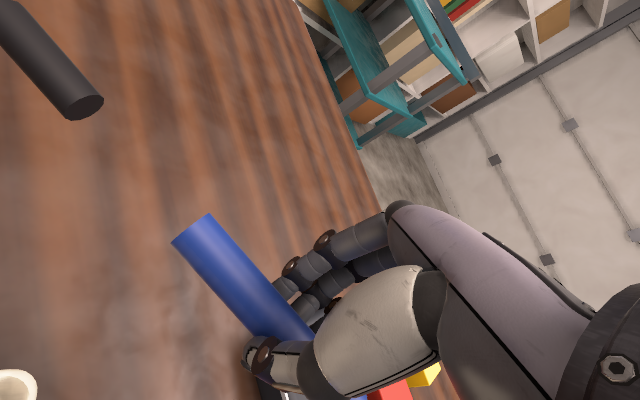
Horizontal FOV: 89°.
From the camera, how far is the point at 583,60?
9.879 ft

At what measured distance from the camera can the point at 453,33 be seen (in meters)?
1.611

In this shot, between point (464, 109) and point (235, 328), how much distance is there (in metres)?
3.880

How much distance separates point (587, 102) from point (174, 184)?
386.2 centimetres

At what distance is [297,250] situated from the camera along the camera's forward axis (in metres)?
0.353

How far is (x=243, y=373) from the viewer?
24.9 centimetres

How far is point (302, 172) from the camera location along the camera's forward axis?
16.66 inches

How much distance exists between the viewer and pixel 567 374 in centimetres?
4.5

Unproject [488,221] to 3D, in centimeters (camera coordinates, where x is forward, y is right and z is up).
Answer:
(349.4, 181.4, -23.1)

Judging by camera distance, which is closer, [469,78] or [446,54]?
[446,54]

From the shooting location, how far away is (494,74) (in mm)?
2856

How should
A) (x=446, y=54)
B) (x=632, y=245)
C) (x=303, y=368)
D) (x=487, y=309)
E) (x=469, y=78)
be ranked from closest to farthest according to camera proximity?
(x=487, y=309)
(x=303, y=368)
(x=446, y=54)
(x=469, y=78)
(x=632, y=245)

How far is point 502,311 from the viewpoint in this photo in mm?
61

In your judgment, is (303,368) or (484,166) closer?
(303,368)

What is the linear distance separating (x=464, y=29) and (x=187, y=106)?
9.263ft

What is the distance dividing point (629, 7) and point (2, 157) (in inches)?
163.73

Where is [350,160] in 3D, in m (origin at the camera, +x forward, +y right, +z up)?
(0.545, 0.051, 0.066)

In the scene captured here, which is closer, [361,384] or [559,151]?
[361,384]

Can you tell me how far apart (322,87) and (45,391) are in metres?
0.536

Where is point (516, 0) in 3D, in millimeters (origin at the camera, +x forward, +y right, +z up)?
(2319, 1404, 1425)

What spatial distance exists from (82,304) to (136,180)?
96 mm

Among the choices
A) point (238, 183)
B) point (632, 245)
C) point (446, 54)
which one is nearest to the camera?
point (238, 183)

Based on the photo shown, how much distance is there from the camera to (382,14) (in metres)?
1.931
